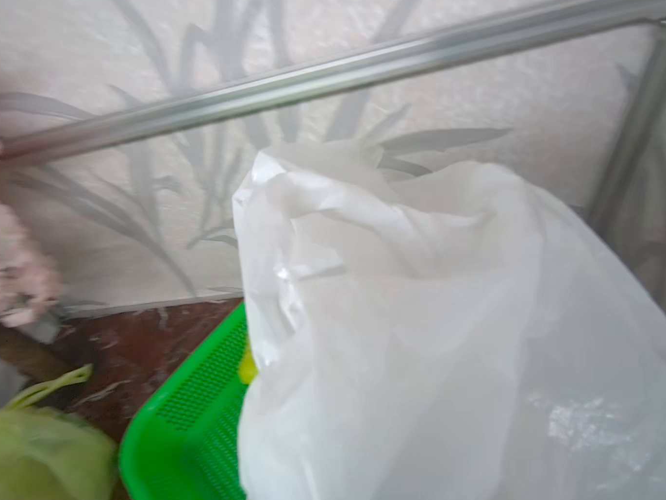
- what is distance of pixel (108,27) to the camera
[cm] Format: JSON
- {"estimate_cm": 41.6}
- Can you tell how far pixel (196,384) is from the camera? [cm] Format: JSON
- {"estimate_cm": 53.2}
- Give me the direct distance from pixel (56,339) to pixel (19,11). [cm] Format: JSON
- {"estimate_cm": 66.0}
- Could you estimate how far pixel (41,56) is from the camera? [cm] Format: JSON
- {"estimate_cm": 44.1}
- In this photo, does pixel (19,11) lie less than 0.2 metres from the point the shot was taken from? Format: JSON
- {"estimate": false}
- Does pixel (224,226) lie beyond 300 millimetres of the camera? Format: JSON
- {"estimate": true}
